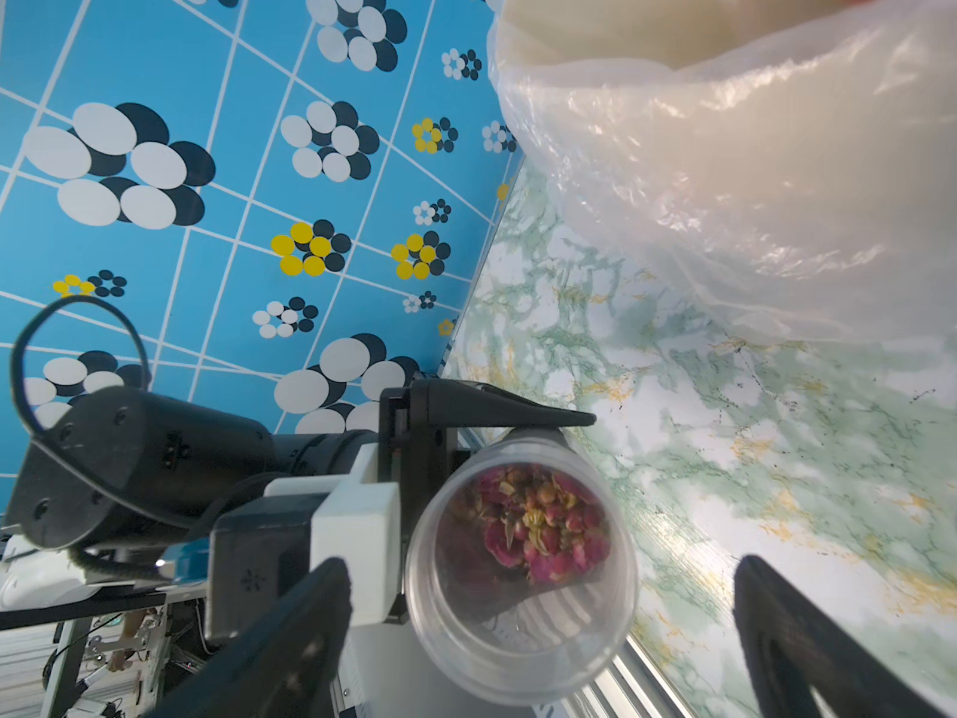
Ignoring sideways offset, the plastic bag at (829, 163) is ahead of the fingertips along the approach axis by 4.8 cm.
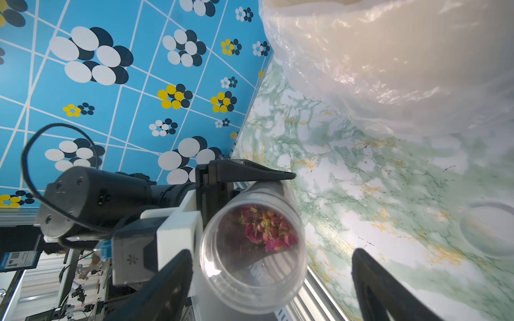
Ignoring sideways offset, the plastic bag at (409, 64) is ahead of the fingertips along the approach axis by 5.6 cm.
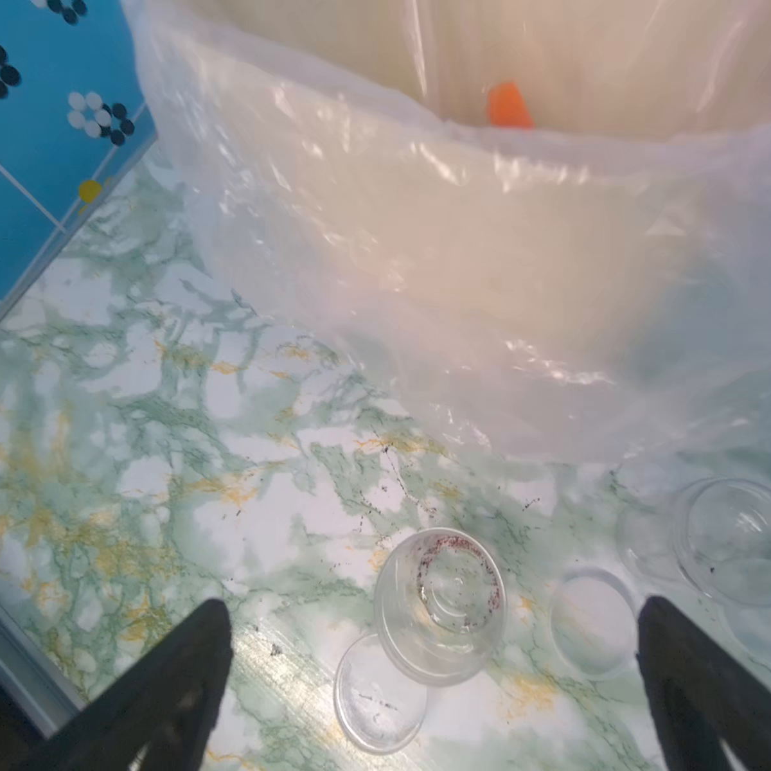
Ignoring sideways offset, the plastic bag at (606, 287) is ahead of the fingertips along the approach axis by 3.4 cm.
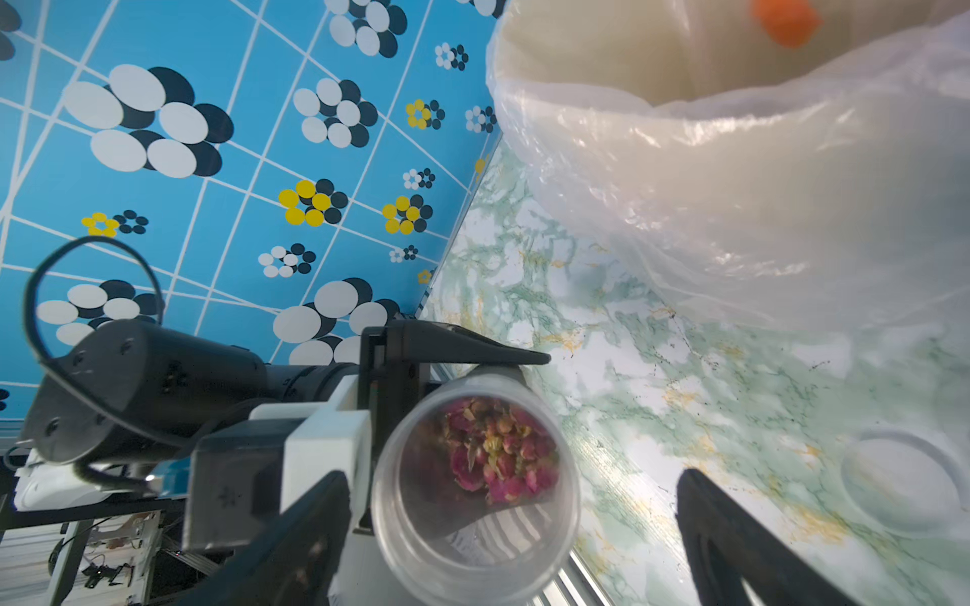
Ignoring sideways offset, the plastic bag at (763, 169) is ahead of the fingertips along the approach axis by 4.6 cm.
